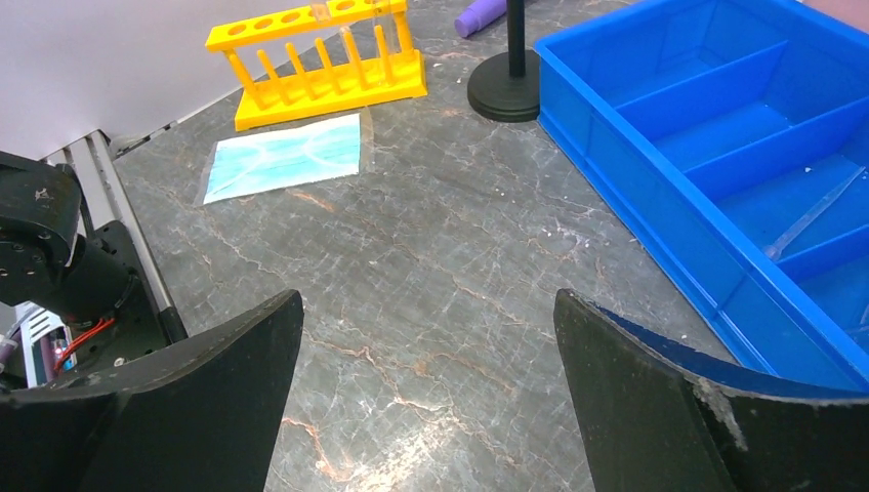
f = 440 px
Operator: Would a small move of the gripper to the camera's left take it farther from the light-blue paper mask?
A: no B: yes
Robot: A
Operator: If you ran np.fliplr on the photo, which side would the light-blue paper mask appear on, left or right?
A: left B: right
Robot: B
